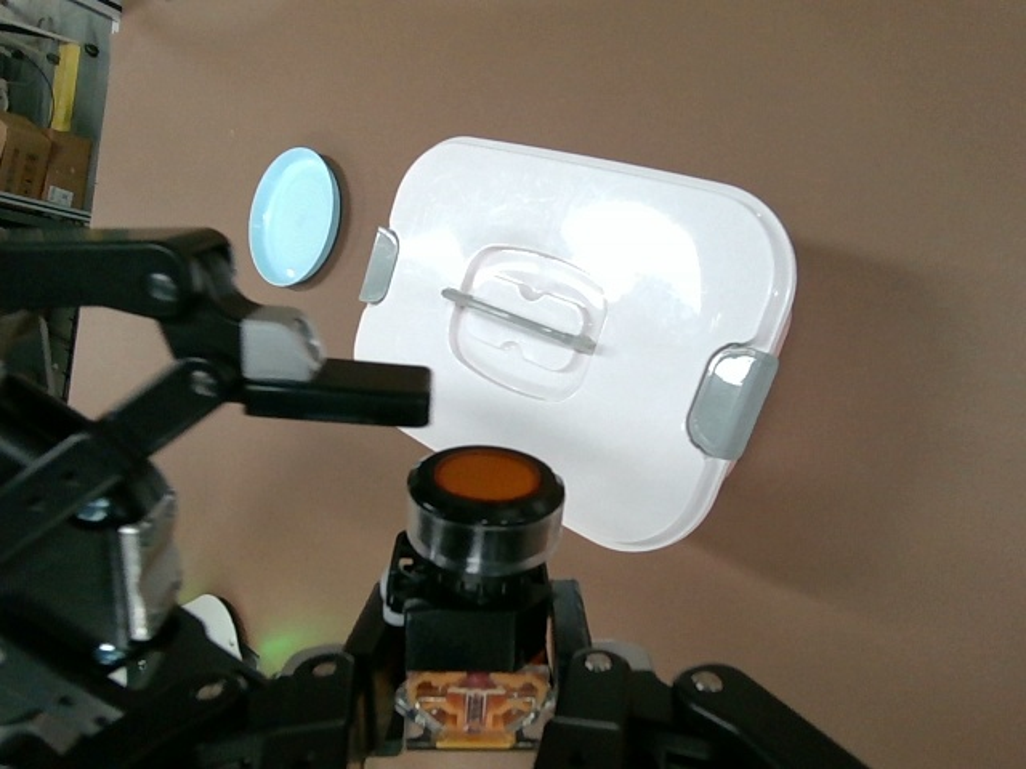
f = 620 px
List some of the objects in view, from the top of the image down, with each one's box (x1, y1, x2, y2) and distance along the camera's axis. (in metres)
white plastic object: [356, 138, 795, 551]; 0.399 m
light blue plate: [248, 147, 341, 287]; 0.832 m

